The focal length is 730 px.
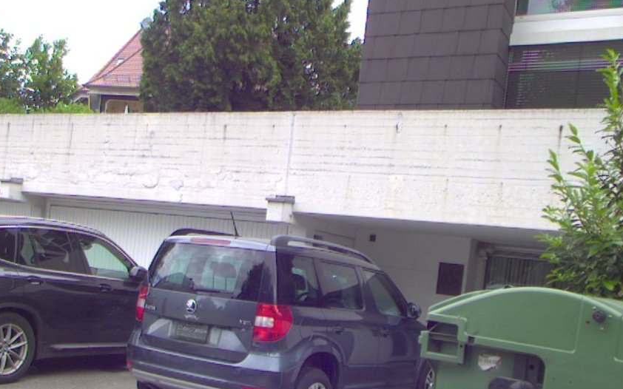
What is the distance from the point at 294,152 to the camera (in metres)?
10.1

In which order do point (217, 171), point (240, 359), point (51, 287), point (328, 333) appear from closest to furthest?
point (240, 359)
point (328, 333)
point (51, 287)
point (217, 171)

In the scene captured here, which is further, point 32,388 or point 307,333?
point 32,388

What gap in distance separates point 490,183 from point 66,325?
5.09 metres

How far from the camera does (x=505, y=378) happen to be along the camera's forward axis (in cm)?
315

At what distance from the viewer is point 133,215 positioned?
12009 mm

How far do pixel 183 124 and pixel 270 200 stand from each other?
2111mm

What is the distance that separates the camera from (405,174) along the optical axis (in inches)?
367

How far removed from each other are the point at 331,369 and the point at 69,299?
3.13m

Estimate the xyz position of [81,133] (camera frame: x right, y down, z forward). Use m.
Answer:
(-3.77, -0.95, 11.93)

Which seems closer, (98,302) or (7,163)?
(98,302)

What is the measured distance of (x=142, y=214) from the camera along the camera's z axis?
11909 millimetres

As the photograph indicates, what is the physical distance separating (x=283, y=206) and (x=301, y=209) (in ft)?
0.91

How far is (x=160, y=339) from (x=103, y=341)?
261 centimetres

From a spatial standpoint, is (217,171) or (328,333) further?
(217,171)

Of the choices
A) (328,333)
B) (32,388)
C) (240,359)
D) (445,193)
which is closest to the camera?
(240,359)

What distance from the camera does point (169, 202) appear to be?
11.0 m

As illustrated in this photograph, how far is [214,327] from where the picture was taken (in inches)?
225

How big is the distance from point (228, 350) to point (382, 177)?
14.4 feet

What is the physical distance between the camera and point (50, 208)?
1291cm

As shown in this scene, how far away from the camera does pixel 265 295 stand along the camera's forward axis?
5.64 metres

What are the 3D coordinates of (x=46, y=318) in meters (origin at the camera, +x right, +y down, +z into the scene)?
(-2.76, 1.23, 7.34)

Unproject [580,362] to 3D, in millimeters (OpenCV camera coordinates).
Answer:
(1070, 648, 2948)
